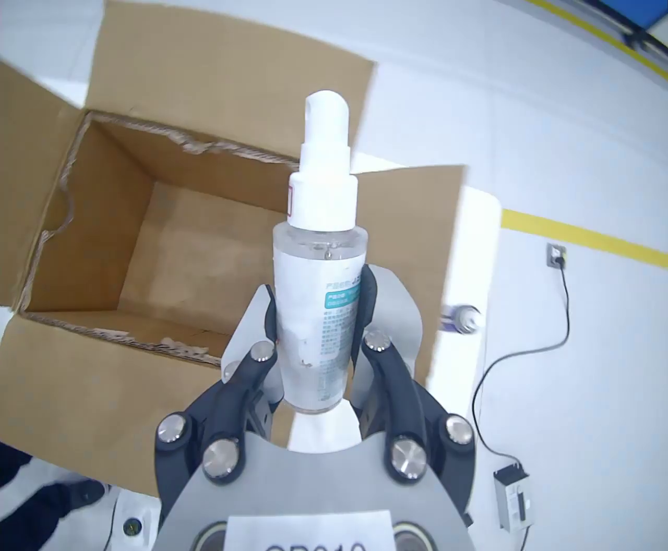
### Give your best guess for how wide the spray bottle located at (319, 208) is. Use a full sentence.
To grasp the spray bottle located at (319, 208), the gripper must open about 0.035 m.

### Quick one: the box located at (93, 208) or the spray bottle located at (319, 208), which is farther out from the camera? Use a full sentence.
Measured from the camera, the farther of the spray bottle located at (319, 208) and the box located at (93, 208) is the box.

### From end to end, how long is the spray bottle located at (319, 208)? Use a full sentence.
Physically, the spray bottle located at (319, 208) is about 0.131 m in length.

